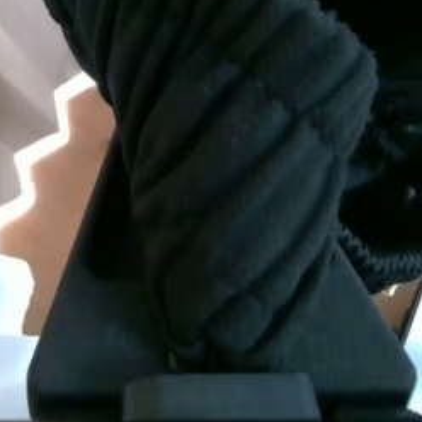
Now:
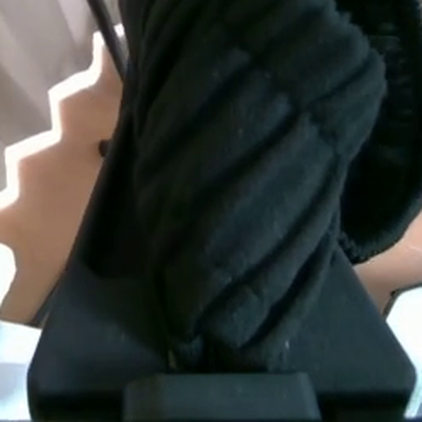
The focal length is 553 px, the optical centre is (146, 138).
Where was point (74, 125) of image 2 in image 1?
[81, 123]
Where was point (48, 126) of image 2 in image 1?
[56, 128]
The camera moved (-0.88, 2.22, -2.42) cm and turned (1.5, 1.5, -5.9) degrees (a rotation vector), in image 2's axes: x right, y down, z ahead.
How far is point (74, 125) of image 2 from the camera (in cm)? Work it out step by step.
Match in image 1: (81, 123)
Lens distortion: small
Without the rotation = (81, 123) rotated by (-1.5, -1.5, 5.9) degrees = (67, 130)
Shift in x = 67 - 74 = -7 px, too small to triangulate
Depth by eye ≈ 147.4 cm
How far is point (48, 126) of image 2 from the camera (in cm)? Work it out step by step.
Match in image 1: (56, 128)
Lens distortion: small
Without the rotation = (56, 128) rotated by (-1.5, -1.5, 5.9) degrees = (42, 132)
Shift in x = 42 - 48 = -6 px, too small to triangulate
Depth by eye ≈ 149.2 cm
